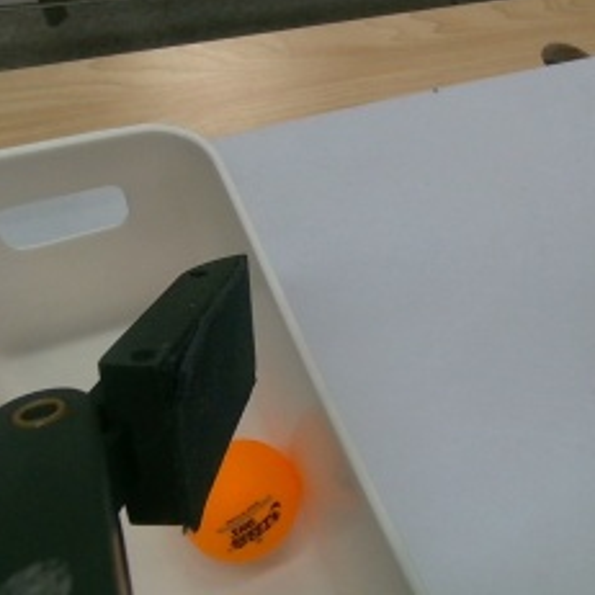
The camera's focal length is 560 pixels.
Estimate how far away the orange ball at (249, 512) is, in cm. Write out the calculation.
Real span ≈ 4.3 cm
Edge pixels: (226, 563), (279, 449)
Apparent span = √((279 - 226)² + (563 - 449)²) = 126 px
Depth = focal length × real span / apparent span = 560 × 4.3 / 126 = 19.1 cm
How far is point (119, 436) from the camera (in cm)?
6.8
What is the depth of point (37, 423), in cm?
6.4
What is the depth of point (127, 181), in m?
0.191
